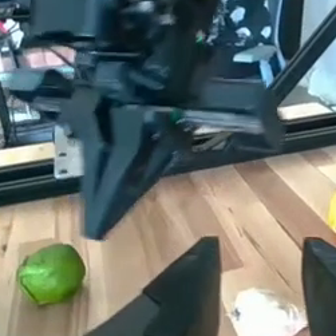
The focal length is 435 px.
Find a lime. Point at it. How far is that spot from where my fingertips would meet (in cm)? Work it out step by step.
Where the fingertips would meet: pixel (266, 259), depth ≈ 11.0 cm
Lime: pixel (53, 272), depth ≈ 34.2 cm
Forward = object depth − fingertip depth = 34.2 − 11.0 = 23.2 cm
Right of the fingertips ≈ -14.7 cm
Down from the fingertips ≈ 5.1 cm
Total distance = √(forward² + right² + down²) = √(23.2² + (-14.7)² + 5.1²) = 27.9 cm
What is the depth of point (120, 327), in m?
0.06
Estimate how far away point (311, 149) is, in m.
0.60
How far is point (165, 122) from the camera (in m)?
0.24
